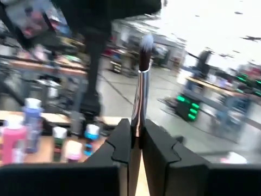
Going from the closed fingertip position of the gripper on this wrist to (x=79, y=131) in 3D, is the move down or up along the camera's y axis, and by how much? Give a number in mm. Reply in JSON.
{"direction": "down", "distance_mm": 109}

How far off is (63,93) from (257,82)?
3.662 m

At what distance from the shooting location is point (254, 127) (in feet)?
14.209

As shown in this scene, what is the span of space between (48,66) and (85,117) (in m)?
1.299

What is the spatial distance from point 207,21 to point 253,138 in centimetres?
272.5

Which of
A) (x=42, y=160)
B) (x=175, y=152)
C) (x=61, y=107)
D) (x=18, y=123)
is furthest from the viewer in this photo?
(x=61, y=107)

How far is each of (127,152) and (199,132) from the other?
3.476m

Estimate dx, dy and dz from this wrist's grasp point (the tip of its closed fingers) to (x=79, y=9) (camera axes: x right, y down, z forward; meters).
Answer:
(-0.046, -0.090, 0.031)

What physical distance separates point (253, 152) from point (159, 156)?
142.91 inches

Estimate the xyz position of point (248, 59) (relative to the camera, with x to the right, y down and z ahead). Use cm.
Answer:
(258.6, -84.0, 398.8)

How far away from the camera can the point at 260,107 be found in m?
4.532

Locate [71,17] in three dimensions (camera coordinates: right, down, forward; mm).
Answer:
(-49, -67, 143)

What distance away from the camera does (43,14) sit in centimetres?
14.5

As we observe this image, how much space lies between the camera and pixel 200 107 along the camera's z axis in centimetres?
369.0

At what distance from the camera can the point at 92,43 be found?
51.0 centimetres

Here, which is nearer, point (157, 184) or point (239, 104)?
point (157, 184)

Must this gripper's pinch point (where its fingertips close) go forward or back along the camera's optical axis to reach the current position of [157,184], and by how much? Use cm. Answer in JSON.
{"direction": "back", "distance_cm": 3.7}

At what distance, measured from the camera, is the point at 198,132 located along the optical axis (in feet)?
10.649

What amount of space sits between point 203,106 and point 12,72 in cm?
351.5

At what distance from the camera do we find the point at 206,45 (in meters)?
4.387

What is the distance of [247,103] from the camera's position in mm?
3435

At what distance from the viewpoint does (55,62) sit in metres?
1.937

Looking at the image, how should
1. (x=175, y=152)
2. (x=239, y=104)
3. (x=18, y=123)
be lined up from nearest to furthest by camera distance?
(x=175, y=152) < (x=18, y=123) < (x=239, y=104)

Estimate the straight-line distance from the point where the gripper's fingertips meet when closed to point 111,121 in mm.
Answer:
740

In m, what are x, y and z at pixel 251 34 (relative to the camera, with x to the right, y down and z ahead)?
(2.586, -1.368, 3.895)

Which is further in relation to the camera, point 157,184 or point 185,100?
point 185,100

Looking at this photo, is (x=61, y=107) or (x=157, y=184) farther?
(x=61, y=107)
